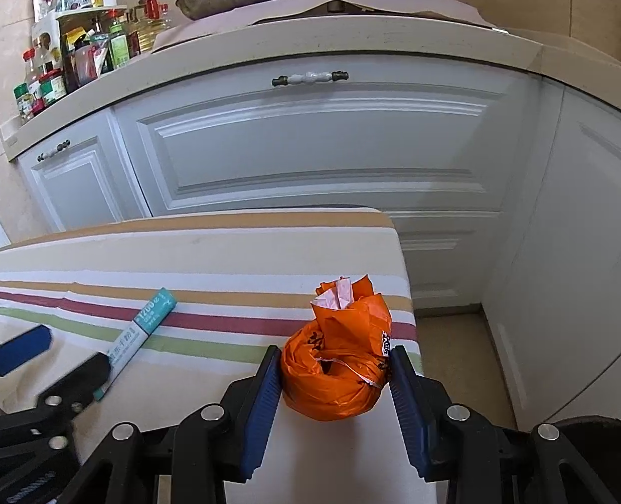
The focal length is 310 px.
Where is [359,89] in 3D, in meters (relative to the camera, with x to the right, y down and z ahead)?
(0.075, -0.268, 0.453)

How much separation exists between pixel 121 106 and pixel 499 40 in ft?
2.220

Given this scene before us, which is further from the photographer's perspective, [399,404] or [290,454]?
[290,454]

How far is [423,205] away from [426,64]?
285 millimetres

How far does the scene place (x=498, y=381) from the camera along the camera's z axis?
0.653 meters

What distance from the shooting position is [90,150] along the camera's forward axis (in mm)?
514

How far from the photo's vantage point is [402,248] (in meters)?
0.671

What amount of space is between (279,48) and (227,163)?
234 millimetres

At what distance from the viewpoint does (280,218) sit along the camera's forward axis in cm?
26.5

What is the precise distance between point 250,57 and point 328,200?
0.310 m

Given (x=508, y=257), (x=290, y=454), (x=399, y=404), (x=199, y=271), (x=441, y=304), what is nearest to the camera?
(x=399, y=404)

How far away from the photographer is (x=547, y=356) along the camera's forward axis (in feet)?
1.422

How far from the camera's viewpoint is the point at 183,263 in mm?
232

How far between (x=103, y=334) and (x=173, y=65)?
44.6 cm

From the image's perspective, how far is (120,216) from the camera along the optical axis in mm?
630

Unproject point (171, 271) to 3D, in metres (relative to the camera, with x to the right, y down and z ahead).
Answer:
(-0.110, 0.013, 0.227)

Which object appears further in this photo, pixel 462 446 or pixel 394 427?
pixel 394 427

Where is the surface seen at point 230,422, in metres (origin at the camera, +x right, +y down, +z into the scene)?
(-0.023, 0.045, 0.073)

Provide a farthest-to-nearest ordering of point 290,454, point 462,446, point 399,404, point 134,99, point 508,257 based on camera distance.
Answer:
point 508,257 → point 134,99 → point 290,454 → point 399,404 → point 462,446

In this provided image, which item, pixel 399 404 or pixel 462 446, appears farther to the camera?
pixel 399 404

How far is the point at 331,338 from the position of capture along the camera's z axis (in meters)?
0.105

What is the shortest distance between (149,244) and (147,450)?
0.768 ft

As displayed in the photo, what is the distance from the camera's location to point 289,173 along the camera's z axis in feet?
1.853
